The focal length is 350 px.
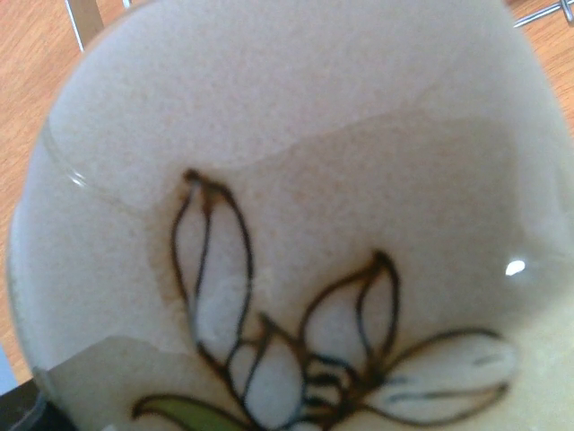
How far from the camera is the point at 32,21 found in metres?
0.284

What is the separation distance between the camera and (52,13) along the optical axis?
27.5cm

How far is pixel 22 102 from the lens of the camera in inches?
11.74

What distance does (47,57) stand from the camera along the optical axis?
282mm
